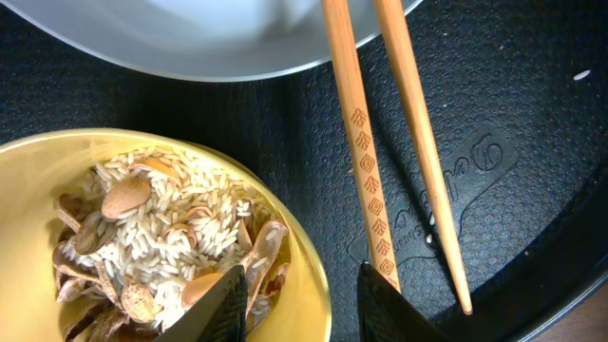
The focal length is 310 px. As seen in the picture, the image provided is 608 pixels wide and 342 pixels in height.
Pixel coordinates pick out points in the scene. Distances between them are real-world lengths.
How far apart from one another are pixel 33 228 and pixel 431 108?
0.162 meters

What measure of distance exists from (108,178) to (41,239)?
35mm

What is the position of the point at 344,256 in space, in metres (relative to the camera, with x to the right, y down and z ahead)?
(0.019, 0.040, 0.145)

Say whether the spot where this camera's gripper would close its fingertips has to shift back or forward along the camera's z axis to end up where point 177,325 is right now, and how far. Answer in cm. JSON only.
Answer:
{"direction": "back", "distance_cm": 3.4}

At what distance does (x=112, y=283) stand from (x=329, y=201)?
0.090 metres

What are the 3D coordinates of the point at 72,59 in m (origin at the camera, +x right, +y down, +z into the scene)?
(-0.086, -0.042, 0.114)

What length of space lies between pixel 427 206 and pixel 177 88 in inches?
4.65

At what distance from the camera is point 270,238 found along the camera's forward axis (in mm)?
118

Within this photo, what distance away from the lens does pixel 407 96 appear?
101 mm

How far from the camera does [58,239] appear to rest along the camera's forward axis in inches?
4.78

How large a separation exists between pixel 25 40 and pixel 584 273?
250 millimetres

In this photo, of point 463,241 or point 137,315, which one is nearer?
point 137,315

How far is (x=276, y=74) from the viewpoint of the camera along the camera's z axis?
9.9 centimetres

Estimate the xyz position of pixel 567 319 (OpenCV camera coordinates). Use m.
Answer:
(0.146, 0.082, 0.170)

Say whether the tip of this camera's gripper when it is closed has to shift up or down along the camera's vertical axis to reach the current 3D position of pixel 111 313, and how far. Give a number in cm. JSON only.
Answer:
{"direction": "down", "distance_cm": 2.3}

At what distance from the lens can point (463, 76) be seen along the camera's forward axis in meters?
0.125

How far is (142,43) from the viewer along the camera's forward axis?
4.13 inches

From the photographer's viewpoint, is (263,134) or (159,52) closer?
(159,52)

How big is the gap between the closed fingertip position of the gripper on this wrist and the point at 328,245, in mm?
49

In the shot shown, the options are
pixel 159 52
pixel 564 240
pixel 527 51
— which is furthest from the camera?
pixel 564 240

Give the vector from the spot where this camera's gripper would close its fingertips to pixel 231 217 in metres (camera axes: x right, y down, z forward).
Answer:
(-0.027, -0.016, 0.025)

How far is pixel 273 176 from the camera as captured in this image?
132mm

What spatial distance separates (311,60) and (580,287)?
0.519 feet

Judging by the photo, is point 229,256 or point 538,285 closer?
point 229,256

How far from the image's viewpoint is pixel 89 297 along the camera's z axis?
12.5 centimetres

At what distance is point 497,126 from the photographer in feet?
0.434

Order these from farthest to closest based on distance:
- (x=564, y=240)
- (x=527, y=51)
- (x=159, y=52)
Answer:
(x=564, y=240), (x=527, y=51), (x=159, y=52)
